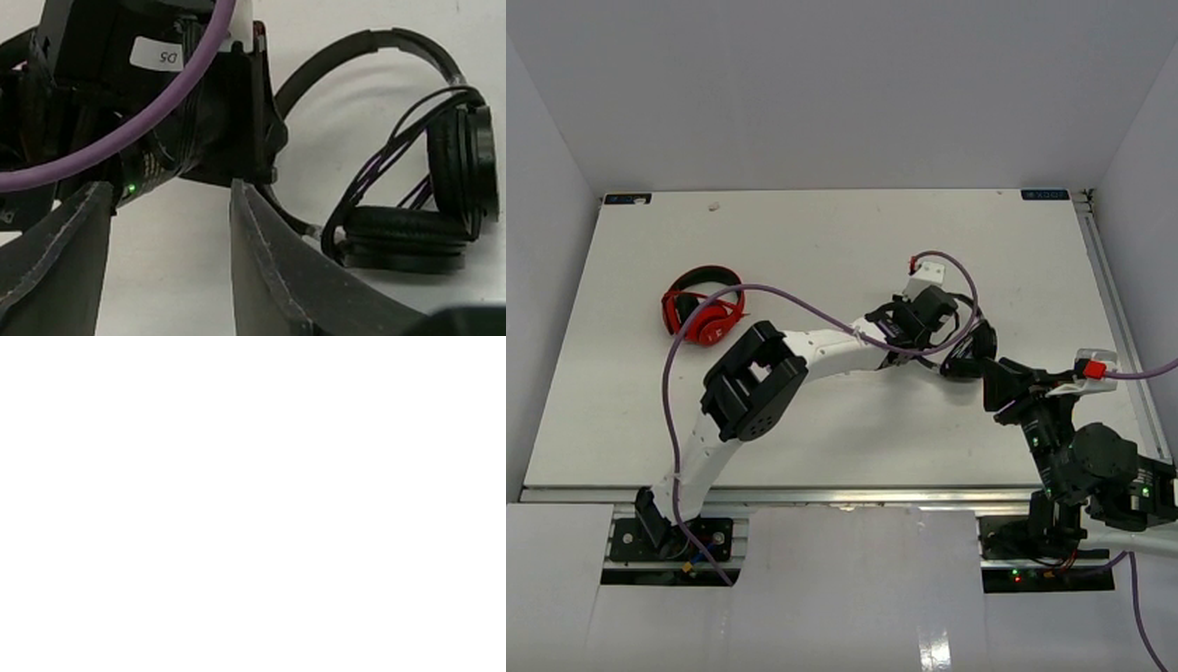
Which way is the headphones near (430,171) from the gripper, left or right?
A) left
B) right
B
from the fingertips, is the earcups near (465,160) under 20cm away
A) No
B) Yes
A
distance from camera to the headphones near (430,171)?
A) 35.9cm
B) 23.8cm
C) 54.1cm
A
